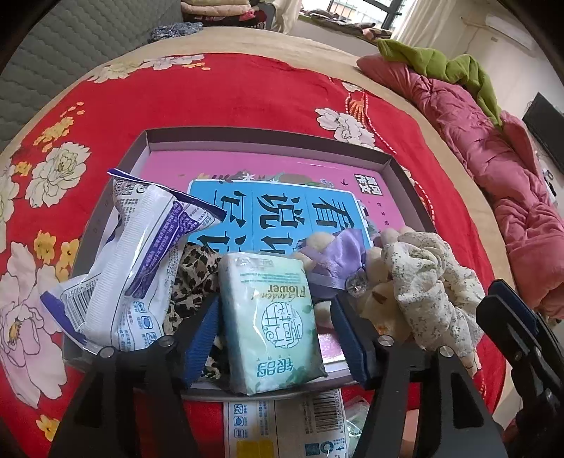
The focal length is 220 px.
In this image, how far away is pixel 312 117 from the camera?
29.0cm

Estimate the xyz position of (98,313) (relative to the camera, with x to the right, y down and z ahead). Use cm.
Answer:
(-7.3, 2.9, 6.2)

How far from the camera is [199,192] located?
183 millimetres

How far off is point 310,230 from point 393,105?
25.02 inches

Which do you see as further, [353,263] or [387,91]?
[387,91]

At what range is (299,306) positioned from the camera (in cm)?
11.6

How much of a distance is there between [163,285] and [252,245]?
0.078 m

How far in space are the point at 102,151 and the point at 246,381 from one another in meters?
0.268

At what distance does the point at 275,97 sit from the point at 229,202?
0.232 m

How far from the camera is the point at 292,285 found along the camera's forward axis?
12.3 cm

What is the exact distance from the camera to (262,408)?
0.099 metres

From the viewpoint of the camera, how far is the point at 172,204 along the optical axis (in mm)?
101

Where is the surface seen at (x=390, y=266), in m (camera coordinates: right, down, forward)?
(0.063, 0.014, 0.111)

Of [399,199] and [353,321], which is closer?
[353,321]

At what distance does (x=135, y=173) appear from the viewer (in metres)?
0.172

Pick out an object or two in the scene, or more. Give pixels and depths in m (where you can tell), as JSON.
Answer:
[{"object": "leopard-print cloth", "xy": [192, 278], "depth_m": 0.117}, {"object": "white floral scrunchie", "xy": [434, 282], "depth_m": 0.104}, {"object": "mint-green tissue pack", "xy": [271, 317], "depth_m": 0.103}, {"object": "shallow grey box", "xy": [268, 136], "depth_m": 0.213}, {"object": "pink quilt", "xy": [494, 148]}]

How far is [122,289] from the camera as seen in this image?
7.0cm

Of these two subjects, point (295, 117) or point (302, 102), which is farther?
point (302, 102)
